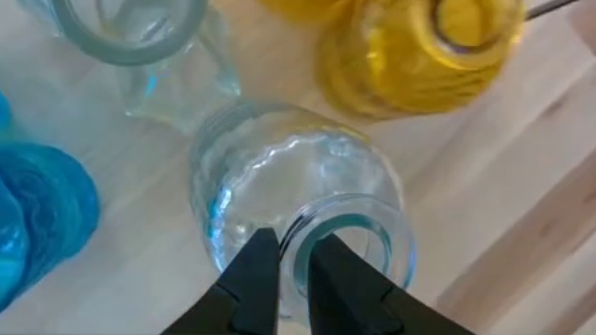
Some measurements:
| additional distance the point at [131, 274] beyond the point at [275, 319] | 0.159 meters |
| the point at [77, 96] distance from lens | 0.213 meters |
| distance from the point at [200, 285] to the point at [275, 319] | 0.178 meters |
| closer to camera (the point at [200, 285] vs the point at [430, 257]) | the point at [200, 285] |
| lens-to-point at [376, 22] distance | 0.160 meters |
